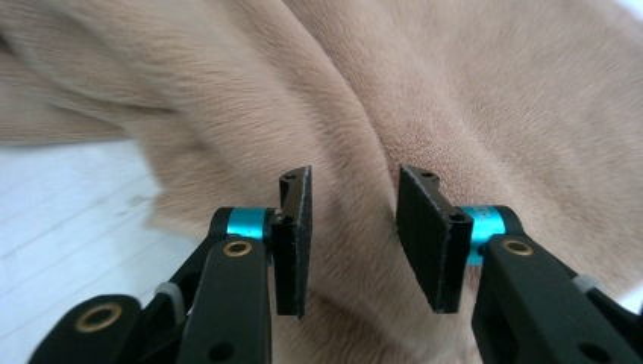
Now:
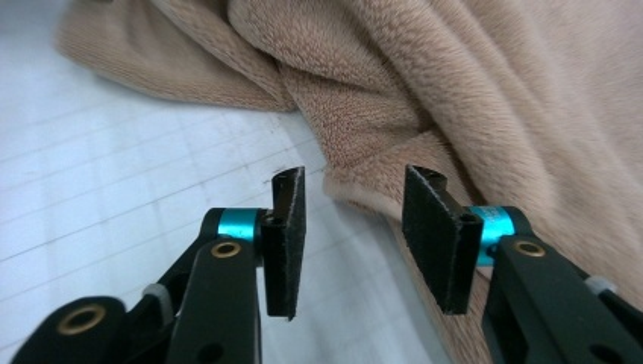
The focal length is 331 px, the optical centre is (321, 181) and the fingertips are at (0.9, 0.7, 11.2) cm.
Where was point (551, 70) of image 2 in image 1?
[391, 47]
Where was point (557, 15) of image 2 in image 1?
out of view
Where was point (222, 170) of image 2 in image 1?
[78, 210]
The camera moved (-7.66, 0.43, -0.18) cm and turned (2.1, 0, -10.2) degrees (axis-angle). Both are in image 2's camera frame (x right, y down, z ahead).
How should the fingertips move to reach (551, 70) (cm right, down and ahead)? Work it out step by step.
In image 1: (391, 47)
Lens distortion: small
With the camera's turn undone = (391, 47) rotated by (-2.1, 0, 10.2) degrees = (411, 75)
Parallax in x = 411 − 551 = -140 px
Pixels from centre = 411 − 321 = 90 px
Depth = (focal length × move right − pixels from centre × move ahead) / parallax = (331 × (-7.66) − 90 × (-0.18)) / (-140) = (-2535.46 − (-16.2)) / (-140) = -2519.26 / (-140) = 18.0 cm
Right of the camera ≈ 12.7 cm
Down from the camera ≈ -6.1 cm
From the fingertips = (right, down, depth) − fingertips = (12.7, -6.1, 18.0) − (0.9, 0.7, 11.2) = (11.8, -6.8, 6.8) cm
Between the fingers? no
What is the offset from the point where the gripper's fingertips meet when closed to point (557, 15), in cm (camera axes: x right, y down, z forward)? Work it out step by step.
In image 1: out of view, so can't triangulate
Depth ≈ 21.7 cm
Right of the camera ≈ 15.7 cm
Down from the camera ≈ -11.0 cm
From the fingertips = (right, down, depth) − fingertips = (15.7, -11.0, 21.7) − (0.9, 0.7, 11.2) = (14.8, -11.7, 10.5) cm
Between the fingers? no
